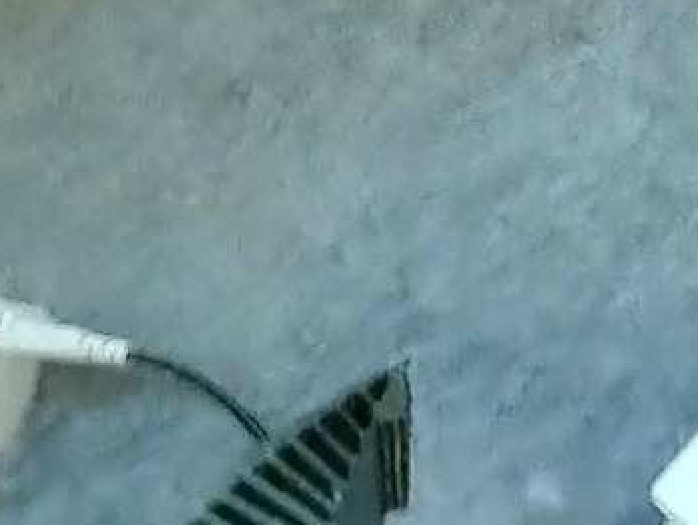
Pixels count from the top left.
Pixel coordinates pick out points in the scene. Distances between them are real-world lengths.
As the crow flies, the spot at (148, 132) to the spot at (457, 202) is 5 in.
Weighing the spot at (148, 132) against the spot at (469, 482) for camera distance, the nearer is the spot at (469, 482).
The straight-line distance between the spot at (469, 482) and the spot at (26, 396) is 6 in.
